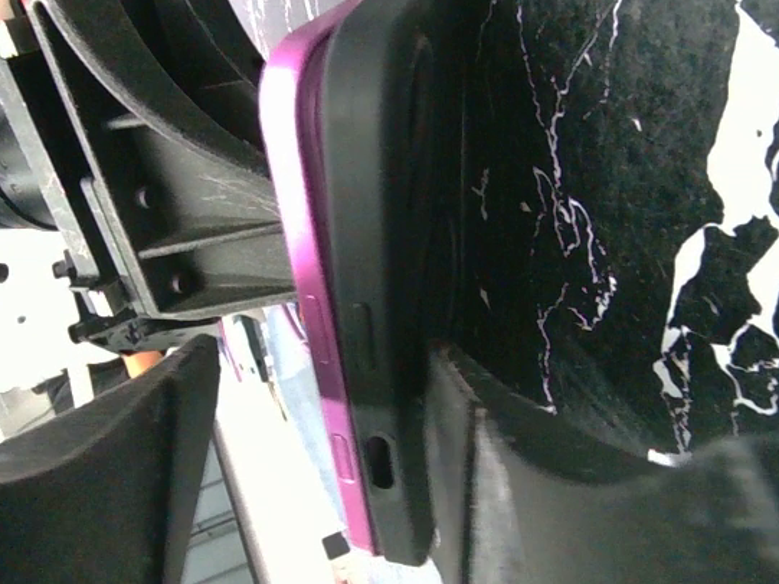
Tell me how far the end effector's fingertips are from the pale lavender phone case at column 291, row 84. [centimeters] No need to be exact.

7

